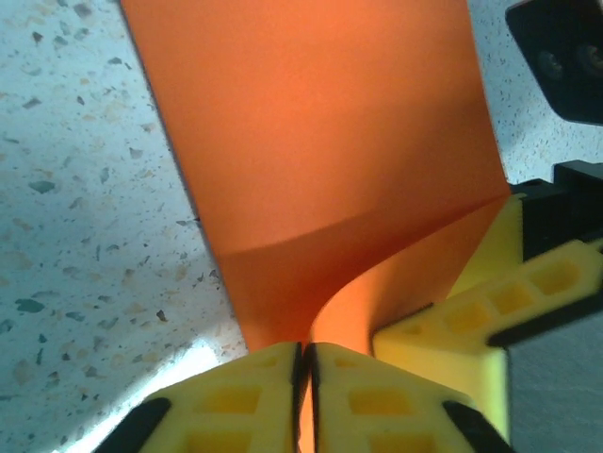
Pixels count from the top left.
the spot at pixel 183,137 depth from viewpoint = 0.10 m
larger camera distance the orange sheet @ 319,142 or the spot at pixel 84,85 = The orange sheet @ 319,142
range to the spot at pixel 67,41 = 0.08 m
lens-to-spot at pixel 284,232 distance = 0.12 m
